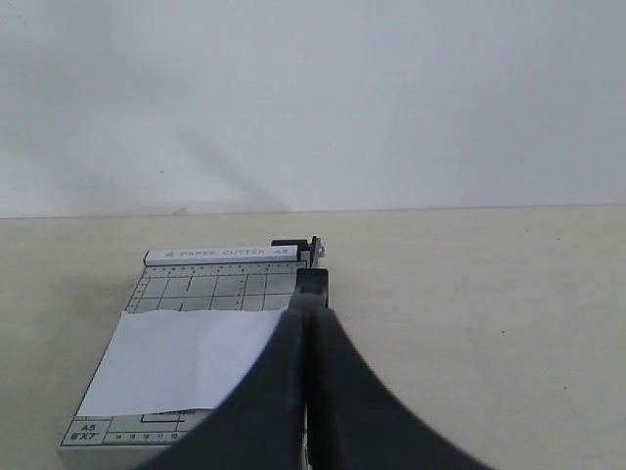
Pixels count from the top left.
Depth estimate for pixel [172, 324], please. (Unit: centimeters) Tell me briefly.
From where the picture was taken, pixel [172, 324] is about 43.8 cm away.
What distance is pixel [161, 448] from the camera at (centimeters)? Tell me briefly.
Pixel [161, 448] has a depth from the camera of 34.0 cm.
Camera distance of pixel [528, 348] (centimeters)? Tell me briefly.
Relative to the camera, pixel [528, 348] sits at a depth of 44.1 cm.
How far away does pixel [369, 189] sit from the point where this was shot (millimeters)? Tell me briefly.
Pixel [369, 189] lies at roughly 633 mm from the camera.
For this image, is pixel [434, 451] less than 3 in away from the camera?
Yes
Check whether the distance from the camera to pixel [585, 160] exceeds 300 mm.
Yes
